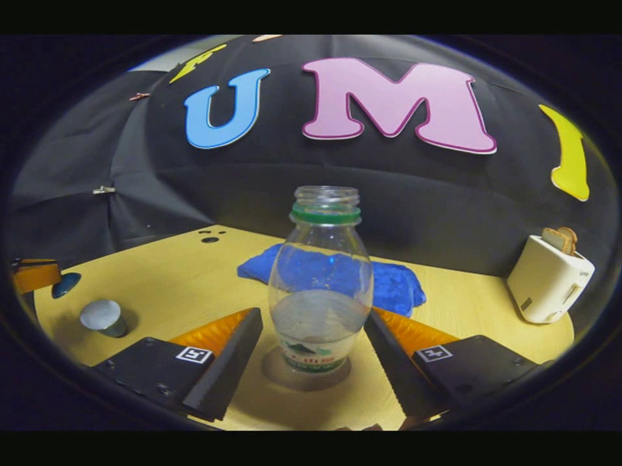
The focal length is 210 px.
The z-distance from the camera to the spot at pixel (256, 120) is 379 mm.
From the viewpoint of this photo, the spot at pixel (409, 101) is 247 mm away.
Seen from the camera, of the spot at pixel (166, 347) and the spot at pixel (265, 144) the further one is the spot at pixel (265, 144).
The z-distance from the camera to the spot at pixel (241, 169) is 458 mm.
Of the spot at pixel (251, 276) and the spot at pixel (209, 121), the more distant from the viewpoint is the spot at pixel (209, 121).
